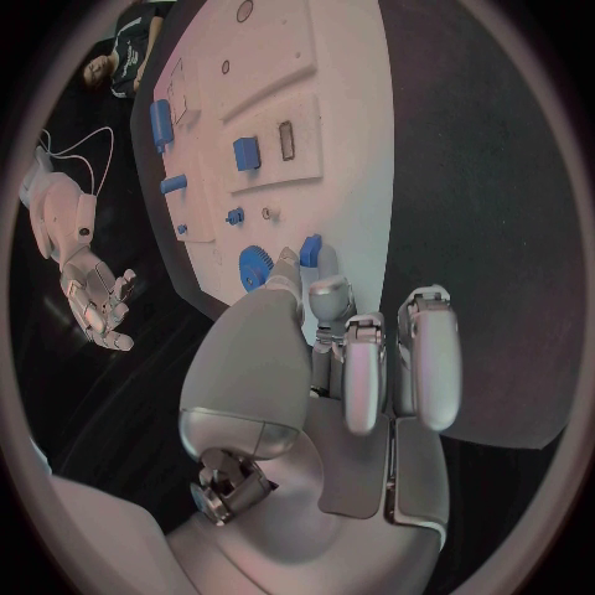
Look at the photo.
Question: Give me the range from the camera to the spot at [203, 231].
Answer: 8.7 in.

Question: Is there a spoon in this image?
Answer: No.

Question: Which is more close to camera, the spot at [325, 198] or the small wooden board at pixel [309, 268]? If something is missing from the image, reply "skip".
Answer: skip

